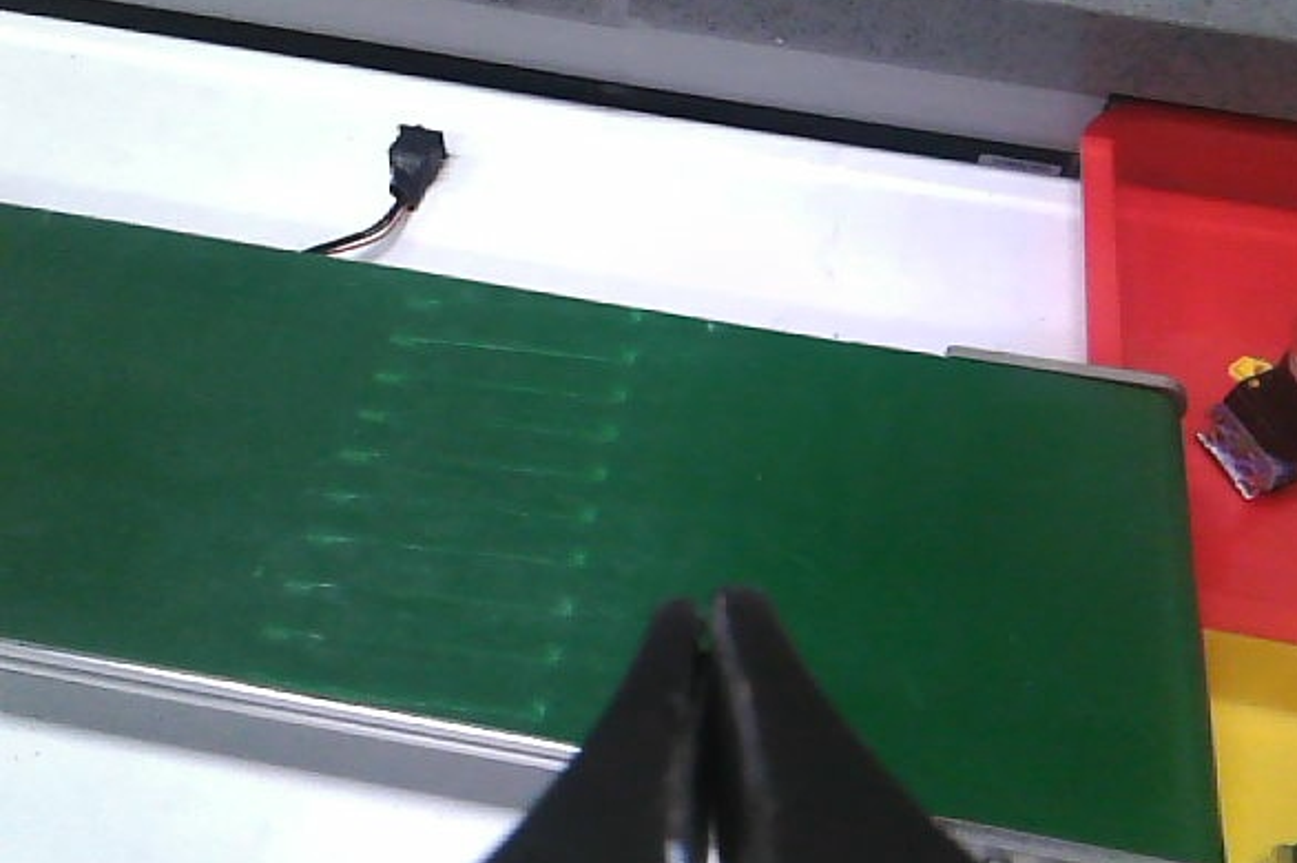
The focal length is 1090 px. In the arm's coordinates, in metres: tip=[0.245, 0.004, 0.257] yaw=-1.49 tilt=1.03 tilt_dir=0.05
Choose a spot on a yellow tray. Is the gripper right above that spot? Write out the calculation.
Yellow tray: at (1295, 744)
Where the gripper would land: below the picture
Offset right in the picture: about 0.200 m
Offset up in the picture: about 0.084 m
Picture right, in the arm's axes = (cos(yaw), sin(yaw)) = (cos(-1.49), sin(-1.49)) = (0.081, -0.997)
Picture up, in the arm's axes = (-sin(yaw), cos(yaw)) = (0.997, 0.081)
Move = offset right * picture right + offset up * picture up = 0.200 * (0.081, -0.997) + 0.084 * (0.997, 0.081) = (0.100, -0.193) m
New position = tip + move = (0.245, 0.004) + (0.100, -0.193) = (0.345, -0.189) m
Length of the move = sqrt(0.100^2 + (-0.193)^2) = 0.217 m
Lined up (within 0.02 m)? 0.217 >= 0.02, so no
